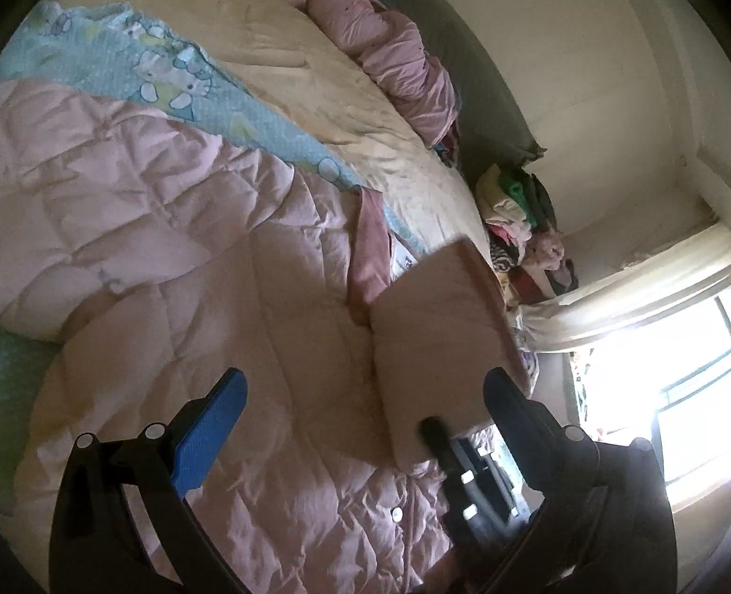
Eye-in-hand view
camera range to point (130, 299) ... 109 mm.
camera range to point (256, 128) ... 256 mm.
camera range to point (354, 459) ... 201 mm.
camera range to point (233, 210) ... 184 mm.
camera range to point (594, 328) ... 1484 mm.
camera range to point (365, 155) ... 498 mm.
